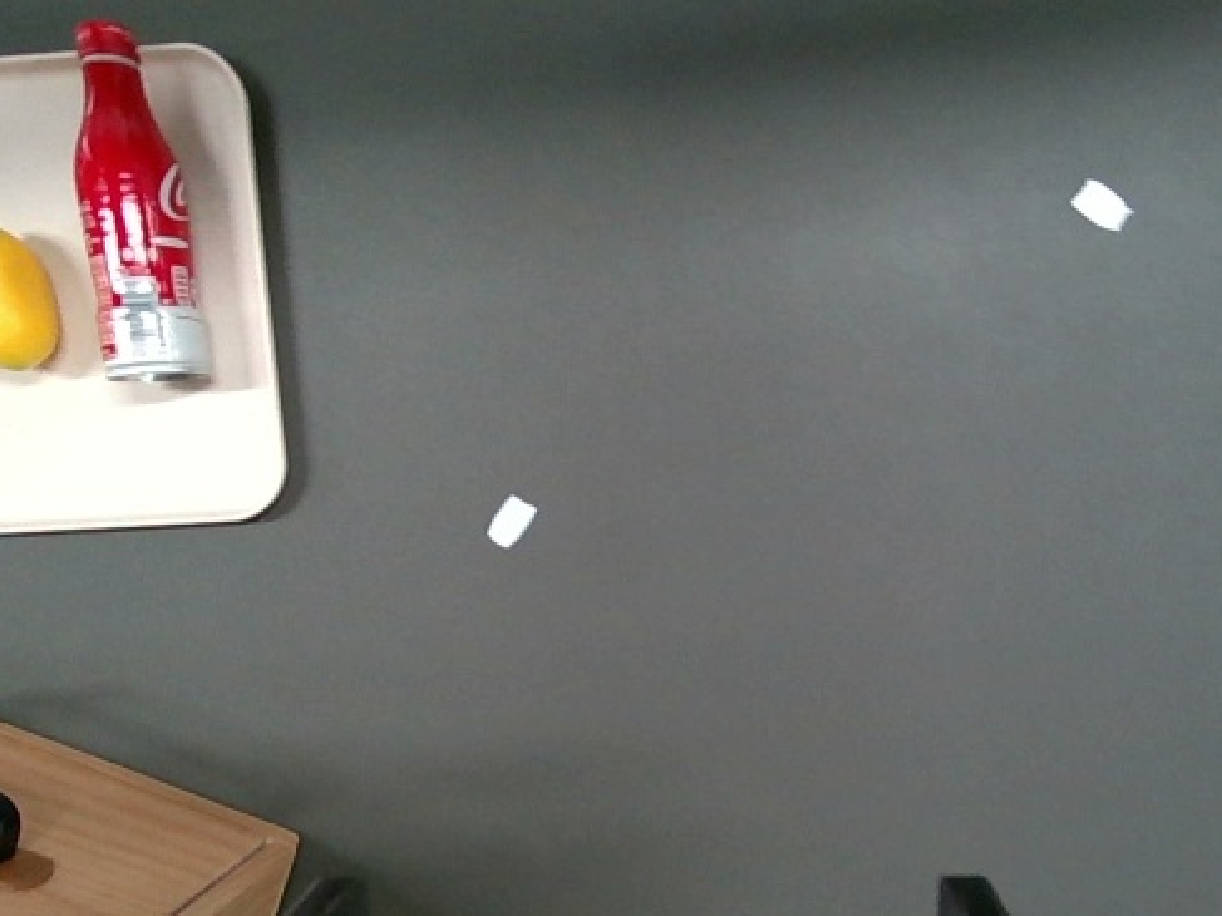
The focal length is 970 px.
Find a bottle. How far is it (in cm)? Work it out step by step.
Location: (134, 204)
Endpoints: (102, 21), (161, 380)
Span in the image = sqrt((161 - 102)^2 + (380 - 21)^2) = 364 px
Physical span: about 18.9 cm
Depth = focal length * physical span / span in the image = 970 * 18.9 / 364 = 50.4 cm
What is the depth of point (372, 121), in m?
0.545
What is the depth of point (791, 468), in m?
0.559
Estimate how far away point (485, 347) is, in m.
0.557
